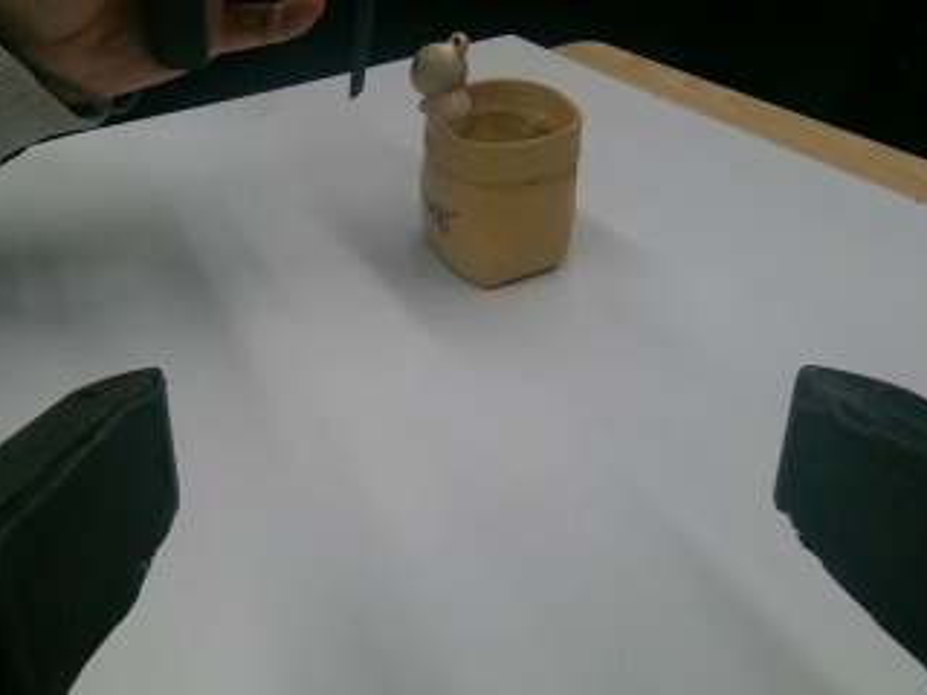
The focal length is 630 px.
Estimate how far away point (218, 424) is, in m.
0.258
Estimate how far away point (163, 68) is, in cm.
27.0
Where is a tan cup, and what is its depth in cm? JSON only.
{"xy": [499, 178], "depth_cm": 27.5}
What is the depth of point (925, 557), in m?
0.066
